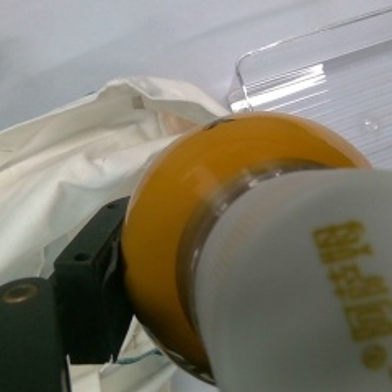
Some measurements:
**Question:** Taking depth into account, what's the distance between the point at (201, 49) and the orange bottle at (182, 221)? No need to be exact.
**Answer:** Estimated: 28 cm.

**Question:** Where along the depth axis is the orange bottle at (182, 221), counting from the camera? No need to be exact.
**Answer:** The camera is 9 cm from the orange bottle at (182, 221).

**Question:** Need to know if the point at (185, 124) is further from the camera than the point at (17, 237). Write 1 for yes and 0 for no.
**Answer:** 1

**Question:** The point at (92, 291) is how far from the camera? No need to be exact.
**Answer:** About 9 cm.

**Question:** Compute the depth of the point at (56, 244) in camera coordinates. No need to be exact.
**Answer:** Its depth is about 32 cm.

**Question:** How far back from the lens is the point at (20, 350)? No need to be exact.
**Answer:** That's 6 cm.

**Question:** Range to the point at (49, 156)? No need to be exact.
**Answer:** It's about 28 cm away.

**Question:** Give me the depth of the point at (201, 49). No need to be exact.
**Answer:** Roughly 33 cm.

